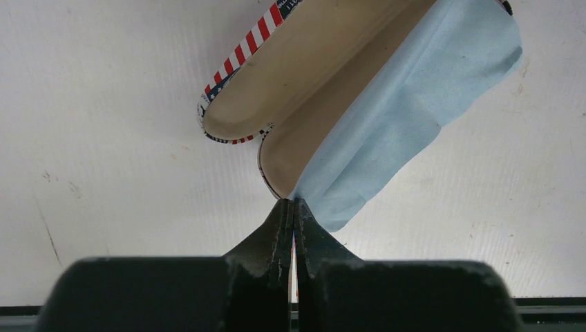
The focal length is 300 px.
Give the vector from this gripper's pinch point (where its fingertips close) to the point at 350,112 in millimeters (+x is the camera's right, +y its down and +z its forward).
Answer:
(30, -49, 9)

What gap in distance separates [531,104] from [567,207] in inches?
3.83

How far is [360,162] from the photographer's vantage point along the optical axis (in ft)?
0.579

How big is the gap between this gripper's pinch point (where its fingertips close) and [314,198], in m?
0.019

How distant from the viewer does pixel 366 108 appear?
157 mm

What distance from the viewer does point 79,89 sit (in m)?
0.194

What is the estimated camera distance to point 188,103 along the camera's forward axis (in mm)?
199

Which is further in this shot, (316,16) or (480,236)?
(480,236)

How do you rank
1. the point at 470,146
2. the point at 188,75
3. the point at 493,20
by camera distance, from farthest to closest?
the point at 470,146 → the point at 188,75 → the point at 493,20

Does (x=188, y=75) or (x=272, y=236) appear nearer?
(x=272, y=236)

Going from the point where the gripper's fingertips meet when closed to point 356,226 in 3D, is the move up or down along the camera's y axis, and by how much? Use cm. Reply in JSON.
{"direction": "down", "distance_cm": 2.7}

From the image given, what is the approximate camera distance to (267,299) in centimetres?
4.8

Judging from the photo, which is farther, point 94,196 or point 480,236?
point 480,236

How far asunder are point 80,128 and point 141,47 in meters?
0.073

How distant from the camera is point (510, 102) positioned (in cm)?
20.3

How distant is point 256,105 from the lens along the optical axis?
0.190 m

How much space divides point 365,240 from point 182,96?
0.174 m

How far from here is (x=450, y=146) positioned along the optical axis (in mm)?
214

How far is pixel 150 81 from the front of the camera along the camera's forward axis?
0.193 m

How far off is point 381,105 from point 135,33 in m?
0.154

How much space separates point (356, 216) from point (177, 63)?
0.548 feet

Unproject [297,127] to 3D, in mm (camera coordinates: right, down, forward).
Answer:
(0, -27, 194)

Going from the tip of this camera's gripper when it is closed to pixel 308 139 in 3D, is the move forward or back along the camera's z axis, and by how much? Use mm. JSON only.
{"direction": "forward", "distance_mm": 40}

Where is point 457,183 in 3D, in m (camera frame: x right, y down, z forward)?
(0.122, 0.011, 0.225)

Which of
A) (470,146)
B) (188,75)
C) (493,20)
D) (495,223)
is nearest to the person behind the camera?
(493,20)

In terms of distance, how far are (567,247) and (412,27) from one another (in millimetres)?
234

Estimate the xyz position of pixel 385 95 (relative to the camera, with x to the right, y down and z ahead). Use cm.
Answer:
(4.8, -3.9, 16.0)
